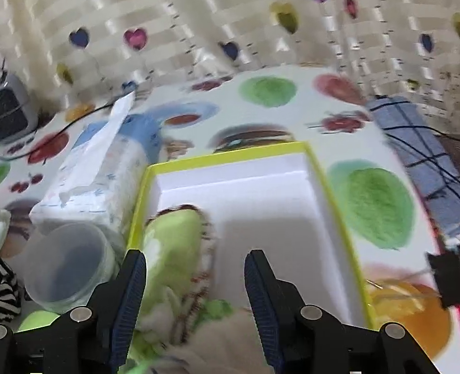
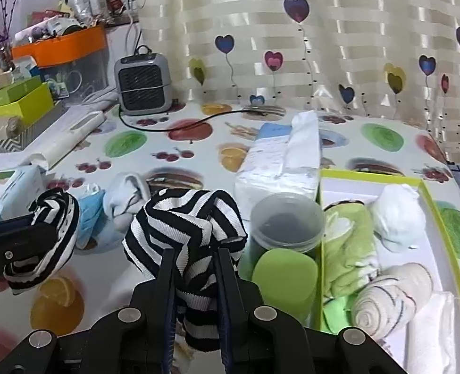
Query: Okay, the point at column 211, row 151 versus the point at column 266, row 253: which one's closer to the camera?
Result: the point at column 266, row 253
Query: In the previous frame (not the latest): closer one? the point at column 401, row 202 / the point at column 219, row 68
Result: the point at column 401, row 202
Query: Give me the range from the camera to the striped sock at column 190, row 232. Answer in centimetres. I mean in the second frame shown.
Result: roughly 11.2 centimeters
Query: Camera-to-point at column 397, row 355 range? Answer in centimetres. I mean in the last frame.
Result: roughly 18.9 centimeters
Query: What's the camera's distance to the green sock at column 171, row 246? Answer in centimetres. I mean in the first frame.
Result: roughly 18.3 centimeters
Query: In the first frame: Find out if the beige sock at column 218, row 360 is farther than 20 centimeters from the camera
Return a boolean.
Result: false
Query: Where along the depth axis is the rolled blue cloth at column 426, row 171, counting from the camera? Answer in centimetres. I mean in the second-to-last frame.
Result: roughly 48.6 centimeters
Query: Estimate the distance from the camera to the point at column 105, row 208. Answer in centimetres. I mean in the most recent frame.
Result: roughly 32.4 centimeters
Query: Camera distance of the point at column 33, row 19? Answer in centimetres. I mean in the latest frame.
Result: roughly 61.6 centimeters
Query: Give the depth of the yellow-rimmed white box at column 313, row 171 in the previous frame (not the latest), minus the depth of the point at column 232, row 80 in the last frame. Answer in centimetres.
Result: -44.0 centimeters
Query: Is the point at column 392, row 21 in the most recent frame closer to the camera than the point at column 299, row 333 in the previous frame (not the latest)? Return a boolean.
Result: false
